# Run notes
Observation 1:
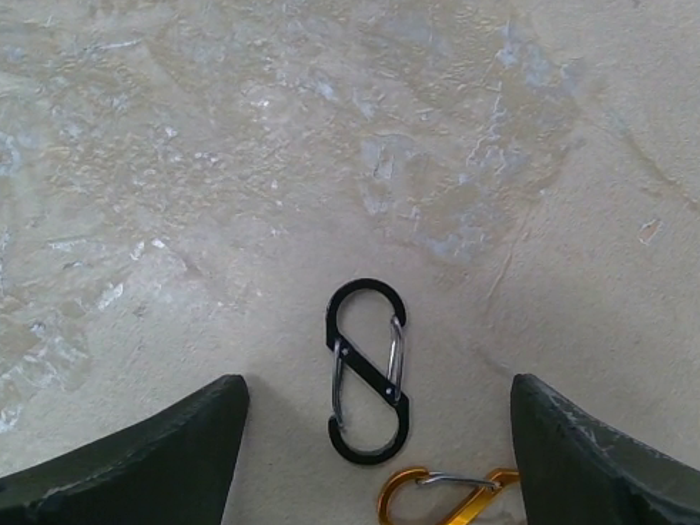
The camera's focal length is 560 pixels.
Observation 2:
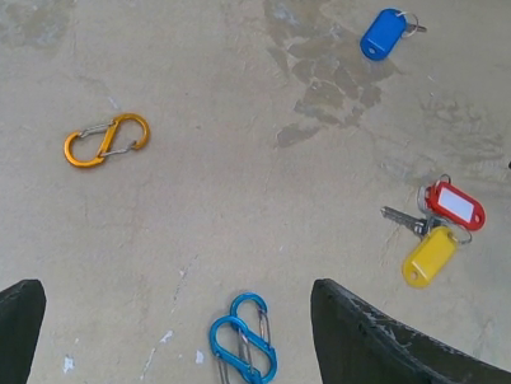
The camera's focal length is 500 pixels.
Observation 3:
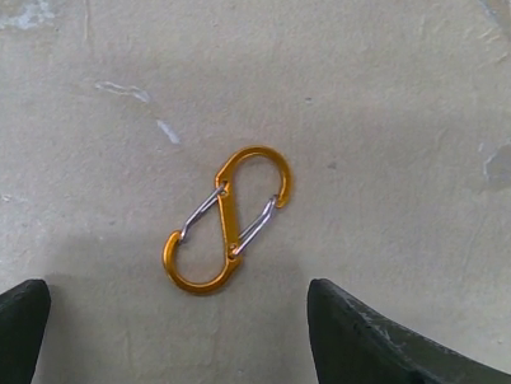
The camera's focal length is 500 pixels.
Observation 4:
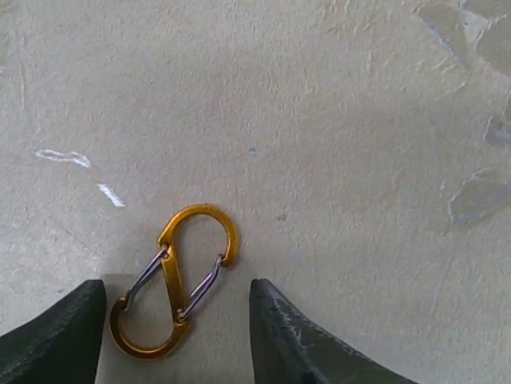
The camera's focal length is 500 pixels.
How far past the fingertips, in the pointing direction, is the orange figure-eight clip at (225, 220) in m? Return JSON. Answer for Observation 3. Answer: {"estimate_m": 0.020}
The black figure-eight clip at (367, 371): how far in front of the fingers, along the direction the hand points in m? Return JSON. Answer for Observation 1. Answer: {"estimate_m": 0.008}
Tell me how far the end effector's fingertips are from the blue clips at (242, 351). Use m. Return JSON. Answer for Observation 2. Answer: {"estimate_m": 0.149}
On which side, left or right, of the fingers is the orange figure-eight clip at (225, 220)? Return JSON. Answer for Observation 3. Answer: {"estimate": "right"}
